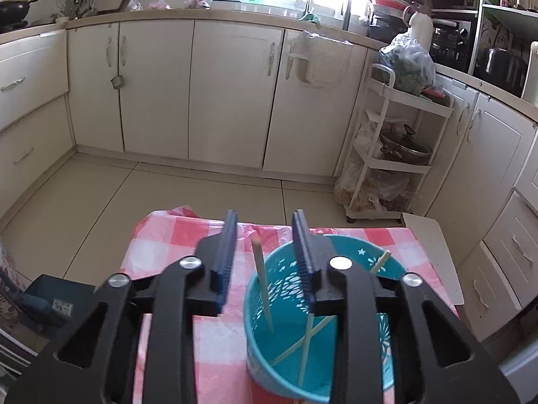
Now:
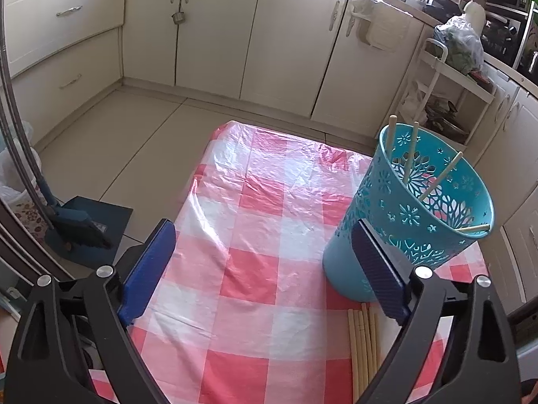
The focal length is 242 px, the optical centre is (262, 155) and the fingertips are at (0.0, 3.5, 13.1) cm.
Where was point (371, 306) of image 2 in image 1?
[304, 401]
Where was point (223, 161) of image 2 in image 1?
[141, 265]
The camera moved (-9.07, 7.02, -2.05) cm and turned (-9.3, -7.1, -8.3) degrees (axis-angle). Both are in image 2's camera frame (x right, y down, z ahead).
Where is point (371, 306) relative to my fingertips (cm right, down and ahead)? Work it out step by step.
In image 1: (304, 401)
Lens distortion: too large to triangulate
Estimated depth: about 21.0 cm
Right of the camera: about 12.1 cm
Down from the camera: about 16.7 cm
Offset = (right, down, depth) - fingertips = (12.1, 16.7, 21.0) - (0.0, 3.5, 13.1) = (12.1, 13.2, 7.9) cm
Between the fingers? no
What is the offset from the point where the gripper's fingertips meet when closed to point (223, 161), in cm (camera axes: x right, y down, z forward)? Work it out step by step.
In image 1: (141, 265)
Lens distortion: too large to triangulate
Estimated depth: about 33.6 cm
Right of the camera = (x - centre x) * depth / focal length = (223 - 262) * 33.6 / 242 = -5.4 cm
Down from the camera = (y - centre y) * depth / focal length = (161 - 155) * 33.6 / 242 = 0.8 cm
Offset = (right, down, depth) - fingertips = (-5.4, 0.8, 33.6) - (0.0, 3.5, 13.1) = (-5.4, -2.7, 20.5) cm
Between the fingers? no
